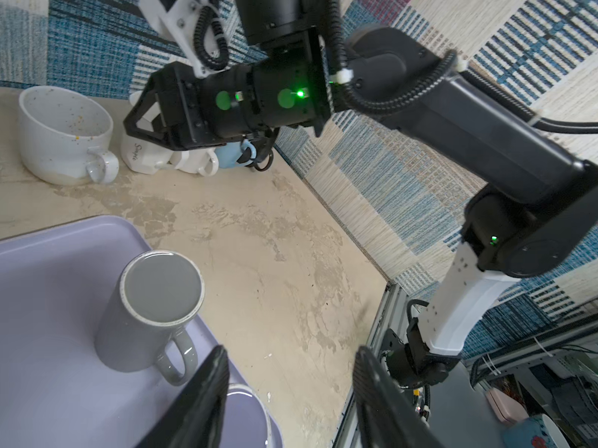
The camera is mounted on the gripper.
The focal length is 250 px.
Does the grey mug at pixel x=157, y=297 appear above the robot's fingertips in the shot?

Yes.

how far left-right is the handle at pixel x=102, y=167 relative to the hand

About 0.251 m left.

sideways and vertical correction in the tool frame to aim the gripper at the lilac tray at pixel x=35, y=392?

It's 0.232 m left and 0.149 m down in the gripper's frame.

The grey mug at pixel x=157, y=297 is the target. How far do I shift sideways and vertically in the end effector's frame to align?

The in-plane displacement from the gripper axis to the grey mug at pixel x=157, y=297 amounts to 0.123 m left and 0.078 m down.

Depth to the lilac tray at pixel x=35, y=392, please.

Maybe 0.227 m.

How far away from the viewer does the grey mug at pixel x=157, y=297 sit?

0.231 m.

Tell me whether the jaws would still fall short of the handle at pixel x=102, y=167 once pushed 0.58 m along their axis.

no

